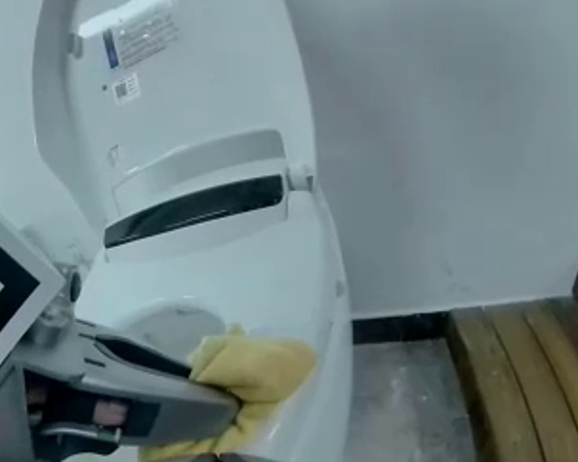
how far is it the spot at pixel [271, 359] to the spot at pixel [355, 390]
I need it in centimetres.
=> 56.9
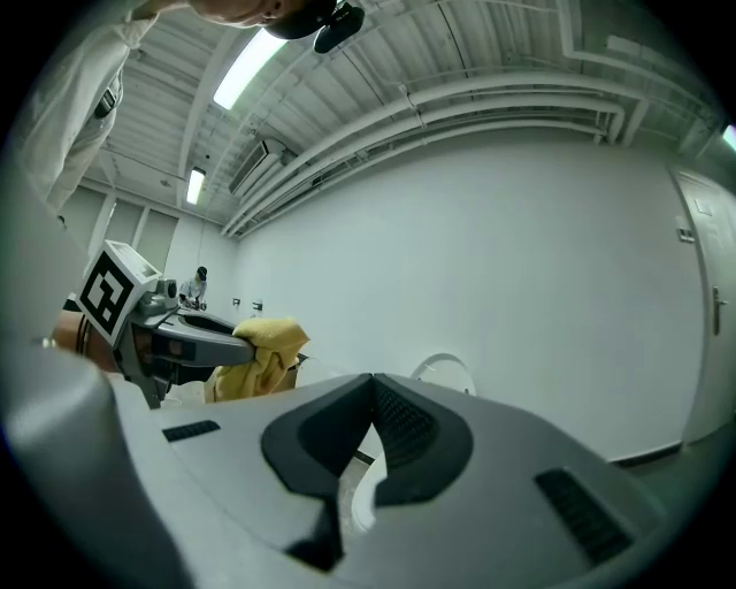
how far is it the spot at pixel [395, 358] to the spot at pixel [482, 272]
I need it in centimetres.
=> 71.3
